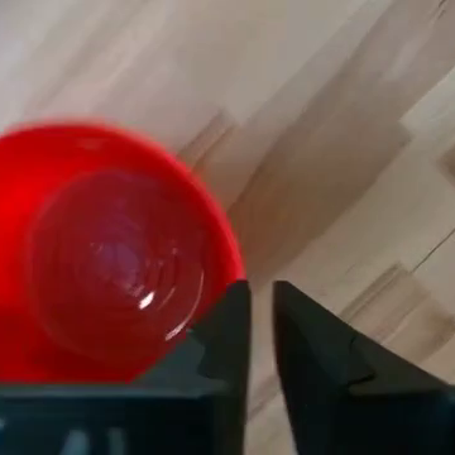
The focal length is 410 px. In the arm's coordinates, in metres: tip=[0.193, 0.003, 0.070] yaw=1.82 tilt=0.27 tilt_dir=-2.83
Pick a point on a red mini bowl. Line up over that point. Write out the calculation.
Red mini bowl: at (76, 253)
Where the gripper would land: (256, 263)
Gap right in the picture: about -0.074 m
Gap up in the picture: about 0.005 m
Picture right, in the arm's axes = (cos(yaw), sin(yaw)) = (cos(1.82), sin(1.82)) = (-0.247, 0.969)
Picture up, in the arm's axes = (-sin(yaw), cos(yaw)) = (-0.969, -0.247)
Move = gap right * picture right + gap up * picture up = -0.074 * (-0.247, 0.969) + 0.005 * (-0.969, -0.247) = (0.013, -0.073) m
New position = tip + move = (0.193, 0.003) + (0.013, -0.073) = (0.206, -0.070) m
Distance to move = sqrt(0.013^2 + (-0.073)^2) = 0.074 m
Lined up before the move (within 0.02 m)? 0.074 >= 0.02, so no
